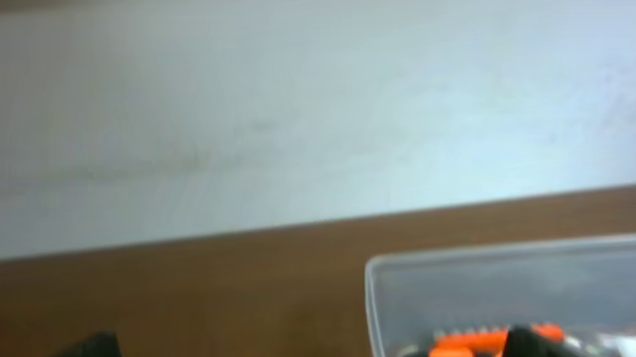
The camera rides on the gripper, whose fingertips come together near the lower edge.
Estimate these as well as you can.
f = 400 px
Aligning the TCP with the container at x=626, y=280 requires a shift to the right.
Depth-wise, along the approach, the container lies in front of the fingers by 23.9 cm.
